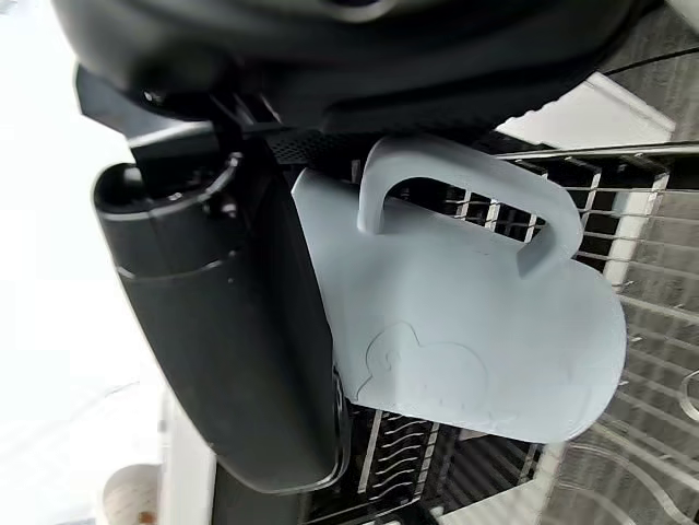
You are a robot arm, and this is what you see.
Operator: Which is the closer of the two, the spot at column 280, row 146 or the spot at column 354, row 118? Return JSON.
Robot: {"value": "spot at column 354, row 118"}
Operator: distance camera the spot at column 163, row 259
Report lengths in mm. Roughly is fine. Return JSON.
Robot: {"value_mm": 51}
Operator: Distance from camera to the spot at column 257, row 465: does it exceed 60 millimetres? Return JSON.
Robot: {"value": true}
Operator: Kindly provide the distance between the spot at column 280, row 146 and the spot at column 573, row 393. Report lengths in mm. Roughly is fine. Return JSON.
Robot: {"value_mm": 120}
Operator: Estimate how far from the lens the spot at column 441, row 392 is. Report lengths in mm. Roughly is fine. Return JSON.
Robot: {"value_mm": 103}
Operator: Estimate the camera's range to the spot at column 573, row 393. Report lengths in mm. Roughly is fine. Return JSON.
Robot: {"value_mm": 108}
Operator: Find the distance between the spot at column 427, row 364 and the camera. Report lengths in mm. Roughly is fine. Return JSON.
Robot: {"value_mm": 100}
